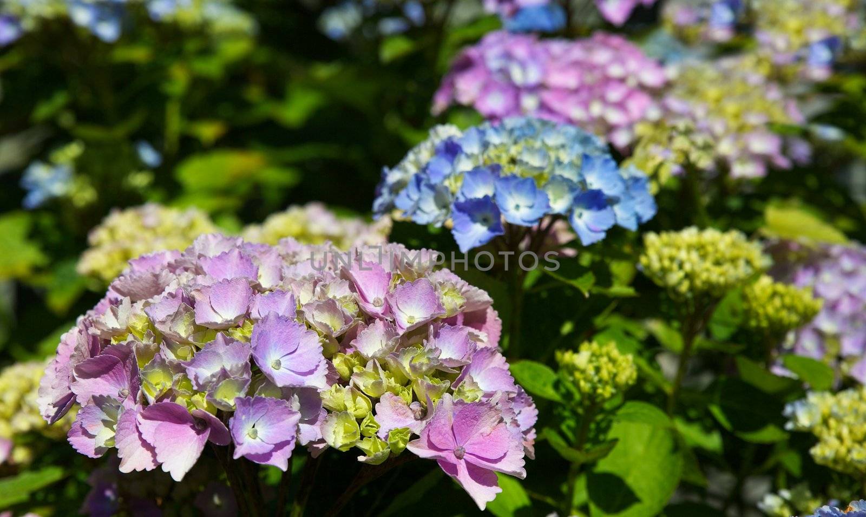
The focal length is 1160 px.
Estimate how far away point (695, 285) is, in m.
0.59
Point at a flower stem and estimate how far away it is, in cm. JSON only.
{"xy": [684, 355], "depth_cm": 61.8}
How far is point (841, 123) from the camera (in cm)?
79.7
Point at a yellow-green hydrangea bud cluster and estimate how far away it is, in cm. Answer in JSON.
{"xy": [727, 118], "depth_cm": 73.8}
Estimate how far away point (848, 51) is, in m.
0.87
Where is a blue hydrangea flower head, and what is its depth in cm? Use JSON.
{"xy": [516, 182], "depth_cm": 53.9}
